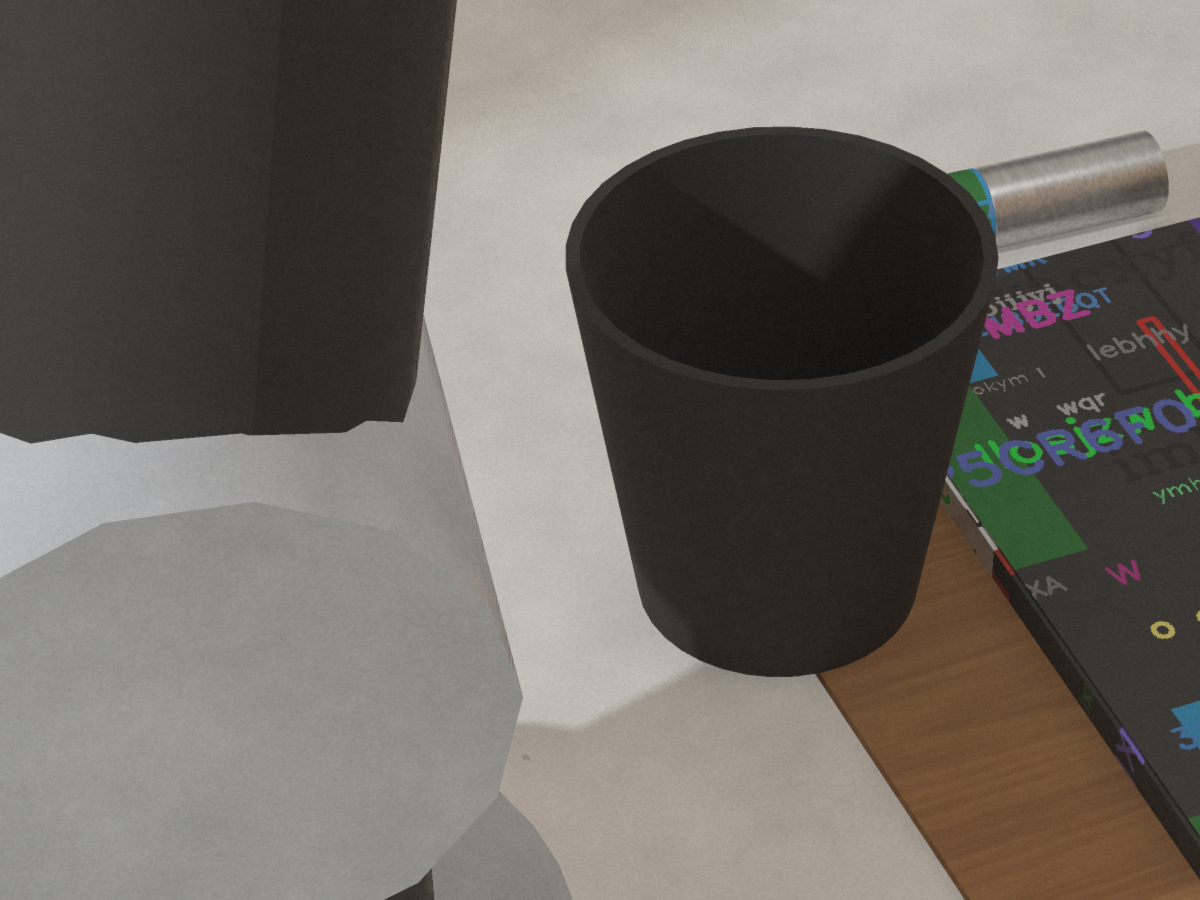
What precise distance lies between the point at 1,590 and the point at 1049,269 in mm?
386

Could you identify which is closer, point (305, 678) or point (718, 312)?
point (305, 678)

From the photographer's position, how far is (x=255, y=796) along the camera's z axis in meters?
0.531

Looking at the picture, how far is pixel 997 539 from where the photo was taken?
747 millimetres

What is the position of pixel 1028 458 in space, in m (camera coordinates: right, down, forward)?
(0.097, 0.002, 0.767)

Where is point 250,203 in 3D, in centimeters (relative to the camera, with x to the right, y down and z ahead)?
(-4.9, -3.5, 47.7)

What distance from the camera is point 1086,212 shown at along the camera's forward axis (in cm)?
83.8

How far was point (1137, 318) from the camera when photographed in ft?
2.639

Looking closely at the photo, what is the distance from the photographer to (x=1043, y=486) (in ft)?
2.492

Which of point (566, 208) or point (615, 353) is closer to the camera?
point (615, 353)

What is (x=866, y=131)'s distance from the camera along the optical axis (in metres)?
0.885

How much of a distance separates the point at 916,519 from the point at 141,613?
0.812 ft

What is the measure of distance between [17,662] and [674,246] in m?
0.261

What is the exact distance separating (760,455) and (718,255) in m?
0.077

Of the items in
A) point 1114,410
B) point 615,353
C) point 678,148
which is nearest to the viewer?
point 615,353

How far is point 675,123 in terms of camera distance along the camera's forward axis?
0.890m

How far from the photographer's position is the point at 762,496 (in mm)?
684
